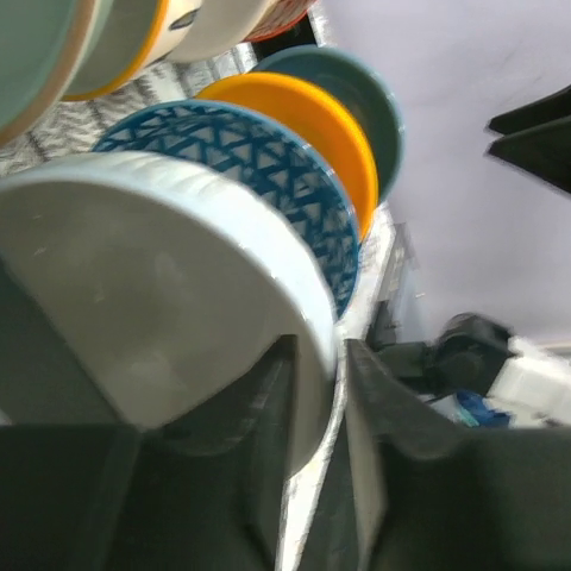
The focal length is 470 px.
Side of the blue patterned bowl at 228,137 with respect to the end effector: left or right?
Left for the blue patterned bowl at 228,137.
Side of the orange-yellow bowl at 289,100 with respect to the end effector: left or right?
Left for the orange-yellow bowl at 289,100.
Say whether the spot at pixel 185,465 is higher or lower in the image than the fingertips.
The spot at pixel 185,465 is lower in the image.
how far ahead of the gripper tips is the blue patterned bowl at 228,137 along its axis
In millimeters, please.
Close to 77 millimeters.
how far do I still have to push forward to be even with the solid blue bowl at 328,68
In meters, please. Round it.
About 0.20 meters.
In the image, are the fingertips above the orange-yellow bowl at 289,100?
No.
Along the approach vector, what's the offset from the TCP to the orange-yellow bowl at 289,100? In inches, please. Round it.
5 inches more.
